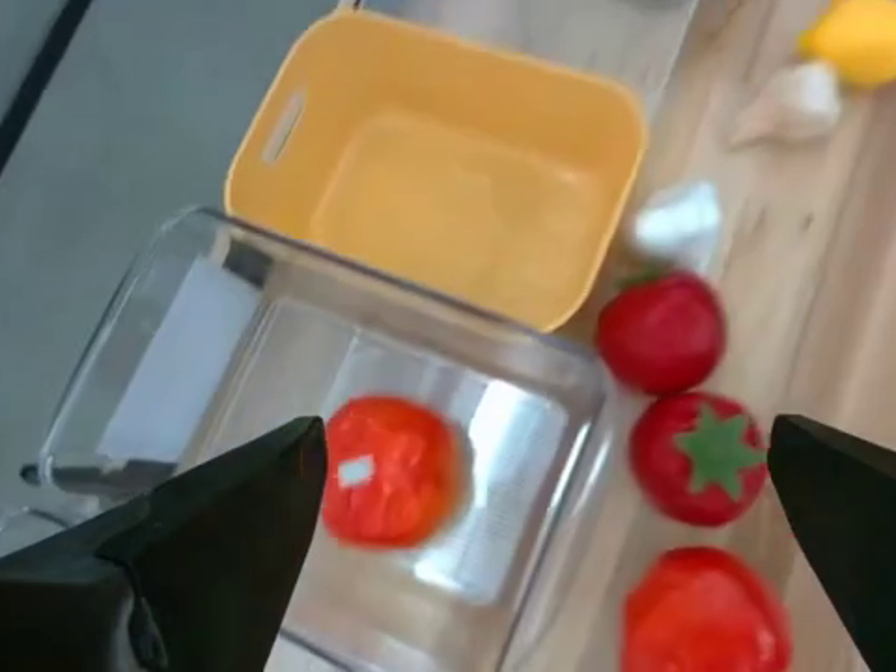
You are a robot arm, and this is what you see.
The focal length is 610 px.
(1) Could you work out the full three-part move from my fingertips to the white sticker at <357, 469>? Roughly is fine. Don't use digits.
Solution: left eight centimetres, down ten centimetres, forward sixteen centimetres
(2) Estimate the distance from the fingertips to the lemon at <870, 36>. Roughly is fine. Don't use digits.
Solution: thirty-six centimetres
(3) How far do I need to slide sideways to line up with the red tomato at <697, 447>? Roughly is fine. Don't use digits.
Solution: right eight centimetres
